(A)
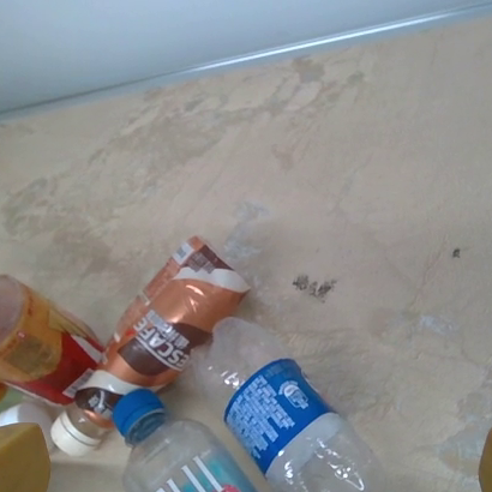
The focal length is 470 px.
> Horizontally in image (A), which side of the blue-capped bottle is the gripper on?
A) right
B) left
B
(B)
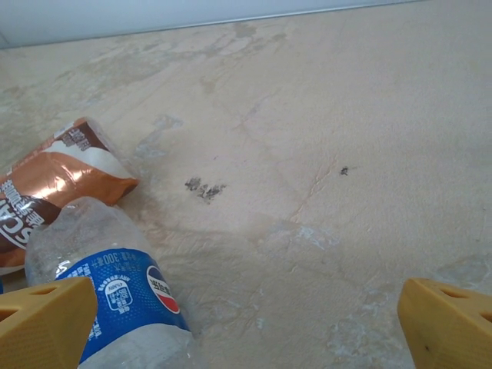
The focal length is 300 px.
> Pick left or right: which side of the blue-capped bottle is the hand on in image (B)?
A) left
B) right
B
